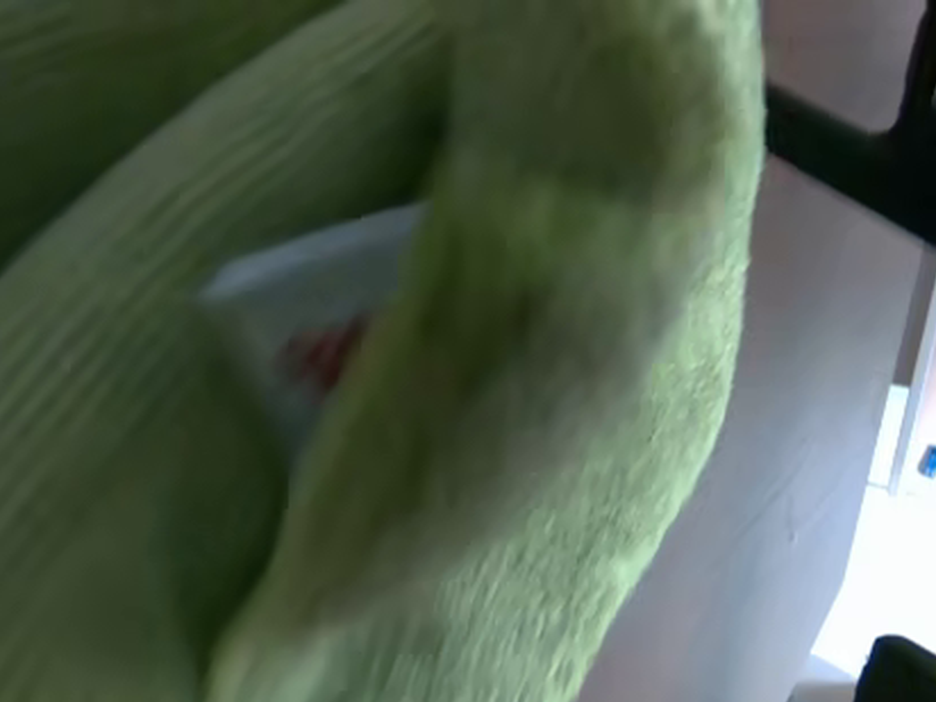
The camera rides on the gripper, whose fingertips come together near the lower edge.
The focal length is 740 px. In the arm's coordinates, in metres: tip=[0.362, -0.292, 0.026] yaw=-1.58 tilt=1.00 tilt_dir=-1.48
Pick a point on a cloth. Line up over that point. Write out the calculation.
Cloth: pixel (85, 655)
Where the gripper would land: (283, 569)
Gap right in the picture ~ -0.037 m
Gap up in the picture ~ 0.016 m (measured parallel to the ground, though from here the point appears below the landing spot)
Picture right, in the arm's axes = (cos(yaw), sin(yaw)) = (cos(-1.58), sin(-1.58)) = (-0.009, -1.000)
Picture up, in the arm's axes = (-sin(yaw), cos(yaw)) = (1.000, -0.009)
Move = gap right * picture right + gap up * picture up = -0.037 * (-0.009, -1.000) + 0.016 * (1.000, -0.009) = (0.016, 0.037) m
New position = tip + move = (0.362, -0.292) + (0.016, 0.037) = (0.378, -0.255) m
Length of the move = sqrt(0.016**2 + 0.037**2) = 0.040 m
Lined up before the move (within 0.02 m)? 0.040 >= 0.02, so no
